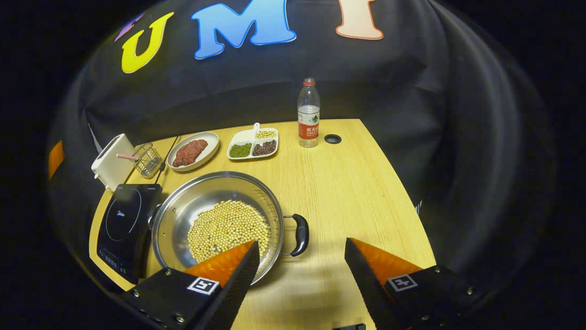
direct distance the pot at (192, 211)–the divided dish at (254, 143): 30.0 cm
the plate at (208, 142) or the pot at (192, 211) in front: the pot
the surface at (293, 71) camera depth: 48.2 cm
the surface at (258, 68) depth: 46.7 cm
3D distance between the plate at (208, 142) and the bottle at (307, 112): 38.6 cm
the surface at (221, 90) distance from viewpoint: 51.9 cm
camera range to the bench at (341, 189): 37.4 cm
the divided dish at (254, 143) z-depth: 52.8 cm
